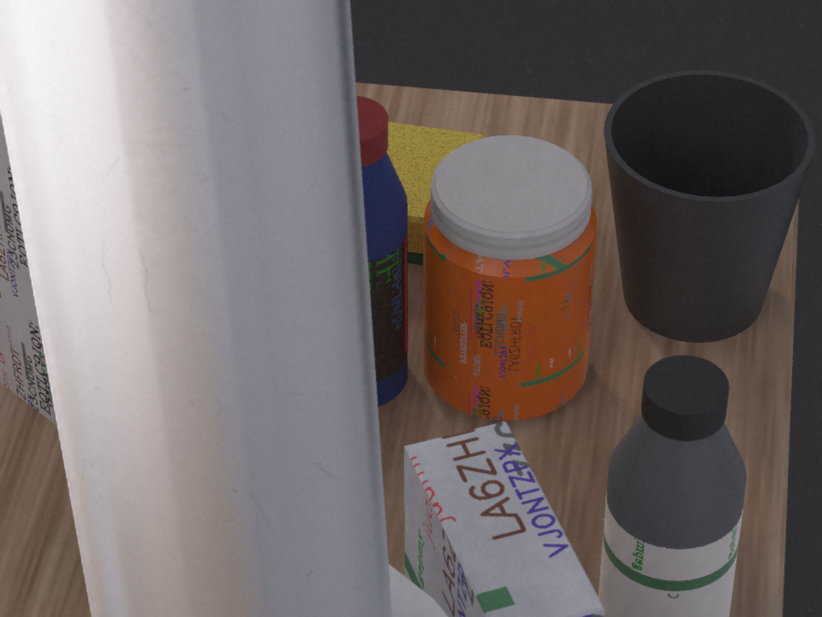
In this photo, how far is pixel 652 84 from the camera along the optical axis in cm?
109.5

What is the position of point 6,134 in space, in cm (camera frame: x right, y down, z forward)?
(-8.9, -3.8, 55.6)

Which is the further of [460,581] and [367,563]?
[460,581]

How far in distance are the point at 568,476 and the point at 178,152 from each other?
21.55 inches

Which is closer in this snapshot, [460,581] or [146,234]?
[146,234]

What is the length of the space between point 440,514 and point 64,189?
27.7cm

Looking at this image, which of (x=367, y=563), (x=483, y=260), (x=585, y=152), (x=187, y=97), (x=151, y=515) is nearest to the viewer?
(x=187, y=97)

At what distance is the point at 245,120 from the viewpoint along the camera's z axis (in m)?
0.522

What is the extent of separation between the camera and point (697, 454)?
0.885m

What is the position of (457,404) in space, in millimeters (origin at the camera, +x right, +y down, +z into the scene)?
(20, 41, 1066)

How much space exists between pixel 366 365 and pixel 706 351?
0.521 meters

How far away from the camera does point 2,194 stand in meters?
0.997

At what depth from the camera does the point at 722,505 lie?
896 mm

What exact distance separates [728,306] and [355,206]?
1.772ft

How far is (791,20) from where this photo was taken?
2.684 m

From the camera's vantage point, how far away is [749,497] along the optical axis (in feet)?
3.406

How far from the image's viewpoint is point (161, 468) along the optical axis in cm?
58.0
